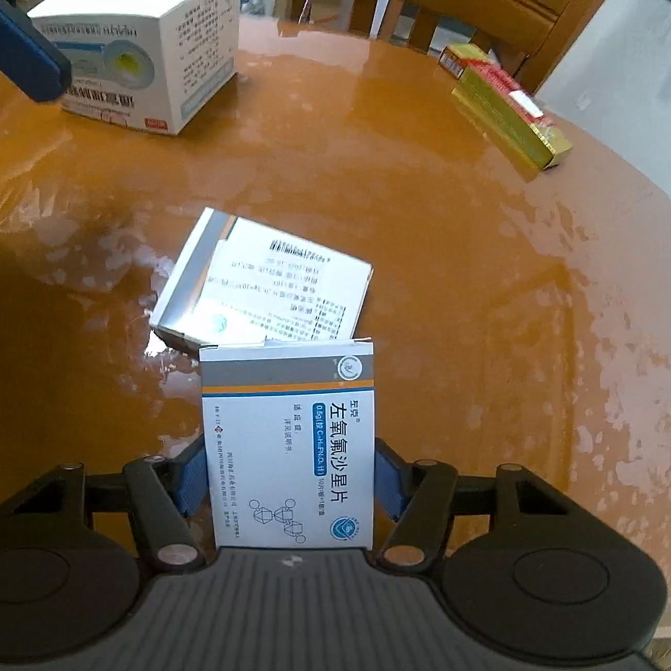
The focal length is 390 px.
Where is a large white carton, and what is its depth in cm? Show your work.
Pixel: (286, 413)
Opposite edges: (206, 447), (373, 444)
Apparent size = sqrt((373 - 206)^2 + (447 - 444)^2) = 167 px
Actual size: about 5.4 cm
Depth = focal length * actual size / apparent size = 390 * 5.4 / 167 = 12.6 cm
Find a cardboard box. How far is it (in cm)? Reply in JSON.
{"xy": [486, 84], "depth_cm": 22.2}
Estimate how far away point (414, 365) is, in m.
0.18
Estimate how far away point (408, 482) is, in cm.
10.0
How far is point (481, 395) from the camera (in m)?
0.18
